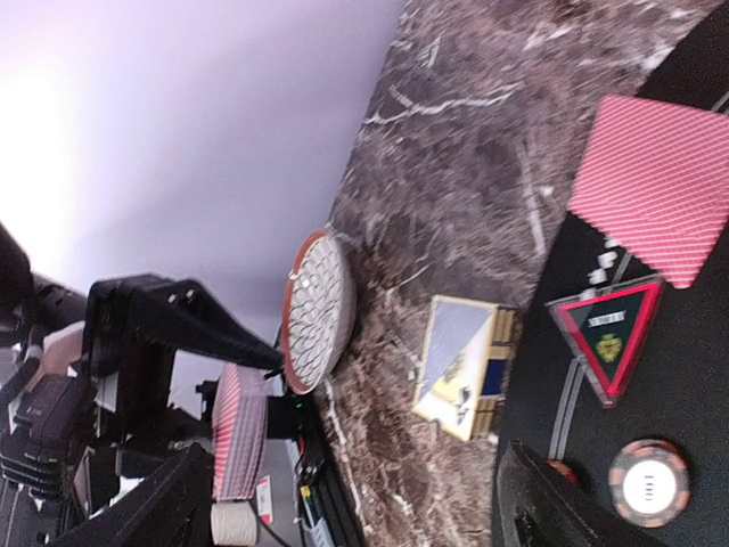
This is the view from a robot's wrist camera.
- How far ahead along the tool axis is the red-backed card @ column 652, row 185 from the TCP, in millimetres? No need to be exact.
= 98
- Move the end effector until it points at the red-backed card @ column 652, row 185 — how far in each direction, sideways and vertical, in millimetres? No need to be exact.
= 151 to the right / 61 up
